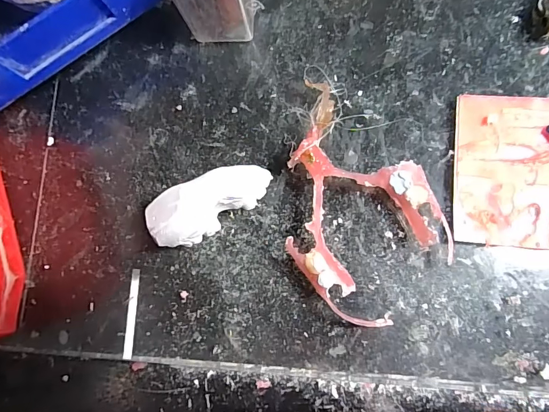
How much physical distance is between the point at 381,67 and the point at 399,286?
0.116 m

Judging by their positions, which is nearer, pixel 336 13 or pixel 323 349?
pixel 323 349

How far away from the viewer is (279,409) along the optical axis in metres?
0.193

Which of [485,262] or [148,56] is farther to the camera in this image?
[148,56]

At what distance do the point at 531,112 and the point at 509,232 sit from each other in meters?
0.062

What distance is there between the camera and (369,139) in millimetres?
202

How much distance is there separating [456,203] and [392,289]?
0.054m

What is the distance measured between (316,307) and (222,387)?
0.062 m

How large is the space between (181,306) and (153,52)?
14.1 cm

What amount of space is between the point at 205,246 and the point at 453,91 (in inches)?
6.06

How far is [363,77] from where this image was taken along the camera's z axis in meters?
0.205

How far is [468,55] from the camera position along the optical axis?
0.199 meters

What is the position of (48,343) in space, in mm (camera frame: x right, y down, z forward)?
(-117, 71, 212)

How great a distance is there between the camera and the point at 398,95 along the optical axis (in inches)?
7.93

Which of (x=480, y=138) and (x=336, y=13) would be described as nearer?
(x=480, y=138)

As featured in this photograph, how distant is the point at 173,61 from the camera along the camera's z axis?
0.733 feet

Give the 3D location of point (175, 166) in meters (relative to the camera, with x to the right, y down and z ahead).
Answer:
(-0.053, -0.022, 0.217)

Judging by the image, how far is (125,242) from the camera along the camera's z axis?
0.214m

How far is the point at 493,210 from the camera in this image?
0.185 m

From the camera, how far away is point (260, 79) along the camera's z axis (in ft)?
0.705

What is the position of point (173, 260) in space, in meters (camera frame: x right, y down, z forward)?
(-0.053, 0.029, 0.211)
